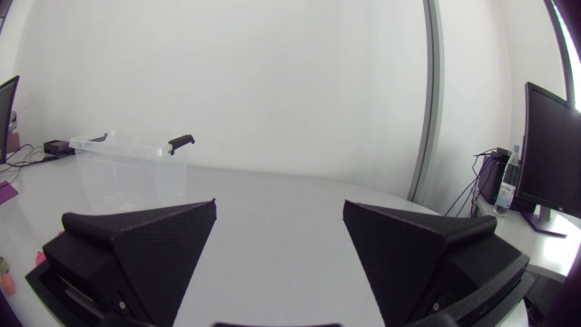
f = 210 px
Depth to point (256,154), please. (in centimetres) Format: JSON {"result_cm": 79.9}
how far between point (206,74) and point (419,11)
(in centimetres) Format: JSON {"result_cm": 107.9}
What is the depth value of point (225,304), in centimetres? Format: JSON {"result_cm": 21.5}
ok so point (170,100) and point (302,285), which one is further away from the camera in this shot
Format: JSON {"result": "point (170,100)"}
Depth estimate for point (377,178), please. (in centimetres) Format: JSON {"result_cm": 85.1}
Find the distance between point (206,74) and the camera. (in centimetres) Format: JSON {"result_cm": 72.3}
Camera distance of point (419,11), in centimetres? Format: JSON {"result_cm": 68.7}
